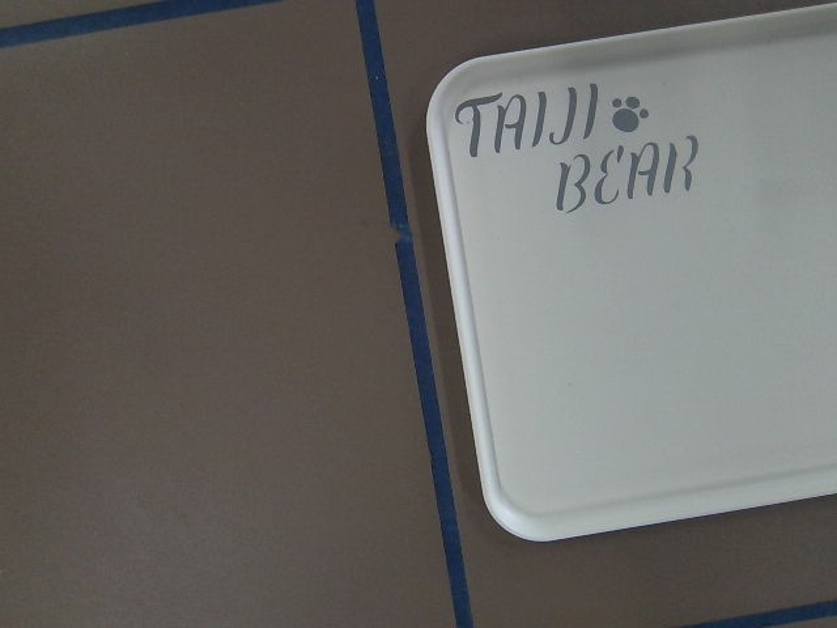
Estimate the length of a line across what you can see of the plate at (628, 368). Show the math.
True size ≈ 26.9 cm
Edge pixels: (626, 36), (701, 515)
Size in the image = √((701 - 626)² + (515 - 36)²) = 485 px
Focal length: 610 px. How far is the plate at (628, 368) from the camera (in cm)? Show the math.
Distance from the camera = focal length · true size / size in the image = 610 · 26.9 / 485 = 33.8 cm
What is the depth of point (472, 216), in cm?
33.4
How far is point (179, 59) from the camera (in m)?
0.33
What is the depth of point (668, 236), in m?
0.34
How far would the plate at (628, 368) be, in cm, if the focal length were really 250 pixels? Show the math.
Distance from the camera = focal length · true size / size in the image = 250 · 26.9 / 485 = 13.9 cm
